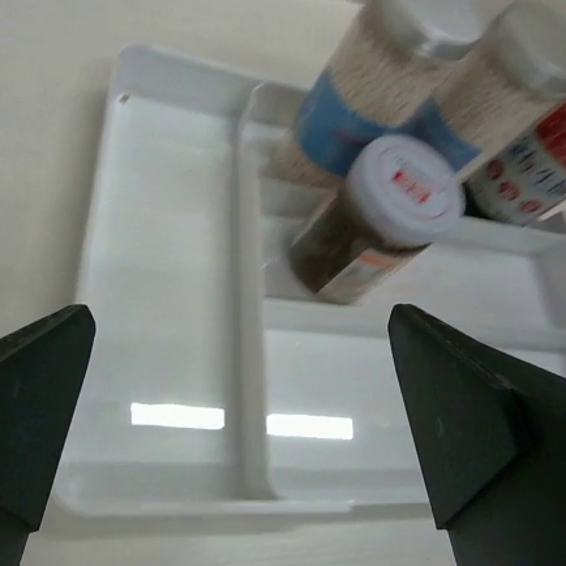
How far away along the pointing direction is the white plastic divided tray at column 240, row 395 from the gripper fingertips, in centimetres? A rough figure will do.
4

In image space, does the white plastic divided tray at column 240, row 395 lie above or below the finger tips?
below

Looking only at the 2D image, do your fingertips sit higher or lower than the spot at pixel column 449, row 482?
higher

